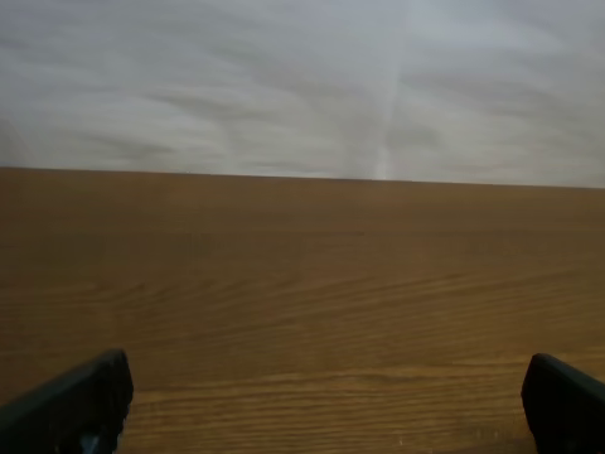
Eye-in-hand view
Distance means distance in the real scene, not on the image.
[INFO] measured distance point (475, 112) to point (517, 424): 0.492 m
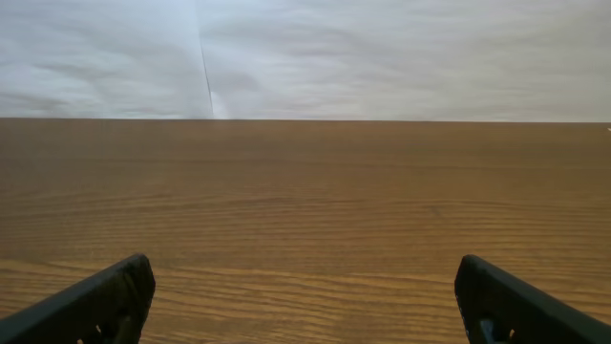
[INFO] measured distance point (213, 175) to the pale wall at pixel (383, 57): 0.355 m
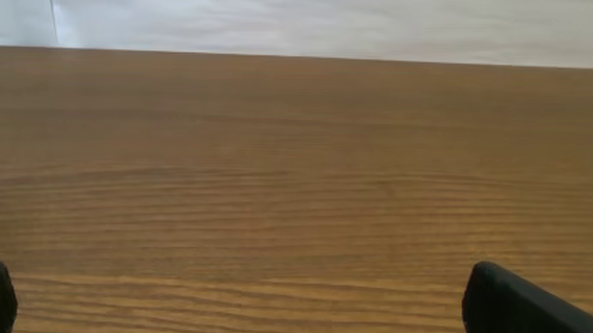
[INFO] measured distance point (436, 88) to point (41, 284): 0.485 m
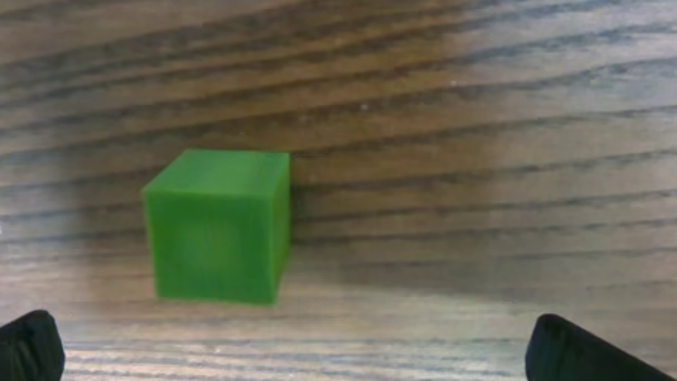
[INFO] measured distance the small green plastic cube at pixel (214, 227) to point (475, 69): 0.064 m
